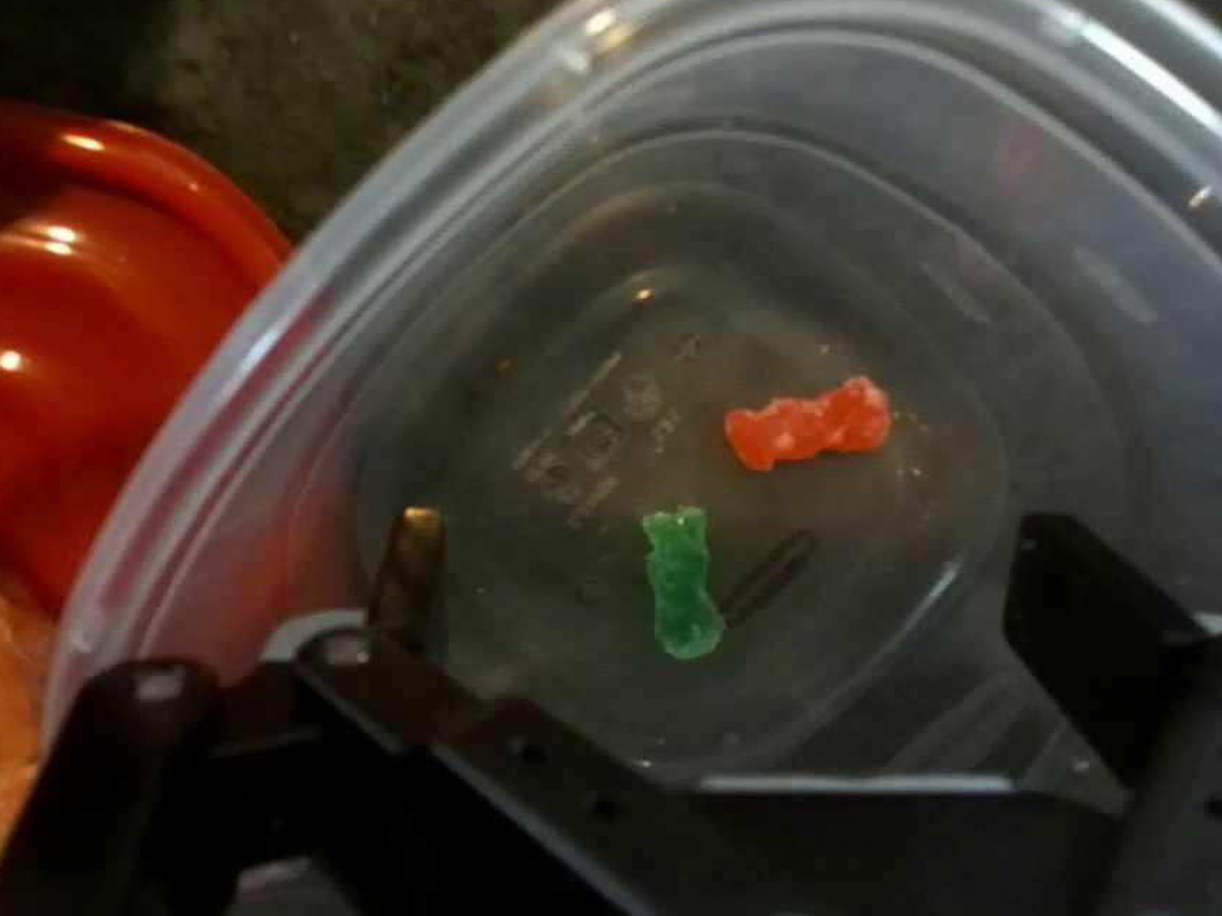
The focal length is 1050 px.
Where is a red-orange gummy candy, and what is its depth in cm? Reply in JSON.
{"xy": [806, 423], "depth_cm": 19.4}
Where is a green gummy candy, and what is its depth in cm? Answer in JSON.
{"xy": [682, 586], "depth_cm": 20.1}
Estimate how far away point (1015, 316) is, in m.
0.178
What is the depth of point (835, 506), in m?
0.203
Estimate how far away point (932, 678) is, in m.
0.208
